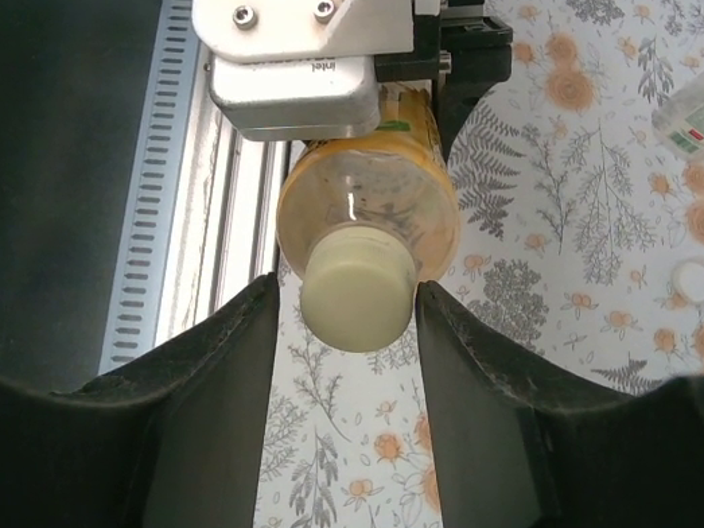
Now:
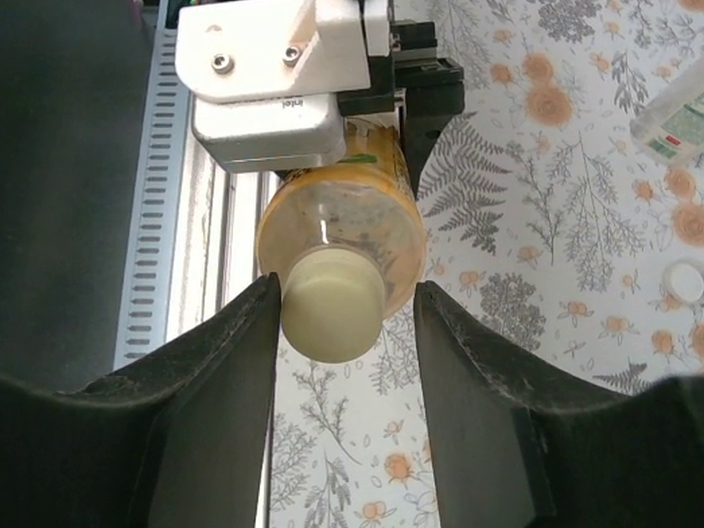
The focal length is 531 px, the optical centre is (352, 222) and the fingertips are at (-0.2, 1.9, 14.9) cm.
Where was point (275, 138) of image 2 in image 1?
[302, 105]
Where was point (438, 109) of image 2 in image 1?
[479, 75]
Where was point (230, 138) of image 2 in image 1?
[252, 103]
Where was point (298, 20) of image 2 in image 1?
out of view
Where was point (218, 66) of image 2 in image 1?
[241, 21]
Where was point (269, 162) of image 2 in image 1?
[294, 131]
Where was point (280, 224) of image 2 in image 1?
[302, 194]
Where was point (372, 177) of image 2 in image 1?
[405, 147]
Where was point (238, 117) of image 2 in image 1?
[262, 80]
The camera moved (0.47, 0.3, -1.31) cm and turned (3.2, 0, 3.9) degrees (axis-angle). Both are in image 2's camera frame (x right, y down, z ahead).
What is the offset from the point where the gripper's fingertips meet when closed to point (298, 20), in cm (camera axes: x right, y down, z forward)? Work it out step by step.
Same point in image 1: out of view, so can't triangulate
Estimated depth ≈ 14.3 cm
Right of the camera = (x − centre x) × depth ÷ focal length = (298 − 352) × 14.3 ÷ 531 = -1.5 cm
Down from the camera = (y − centre y) × depth ÷ focal length = (20 − 222) × 14.3 ÷ 531 = -5.4 cm
From the fingertips = (right, down, depth) − fingertips = (-1.5, -5.4, 14.3) − (-0.2, 1.9, 14.9) = (-1.3, -7.3, -0.6) cm
Between the fingers? no
